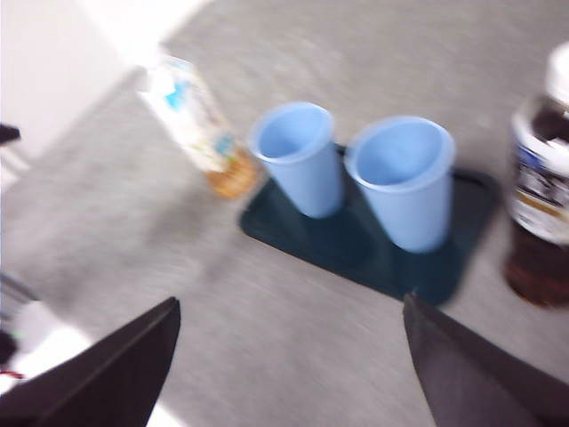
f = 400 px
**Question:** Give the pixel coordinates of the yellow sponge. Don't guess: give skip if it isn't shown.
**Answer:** skip

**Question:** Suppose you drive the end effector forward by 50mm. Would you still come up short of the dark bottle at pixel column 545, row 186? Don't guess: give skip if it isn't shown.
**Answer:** yes

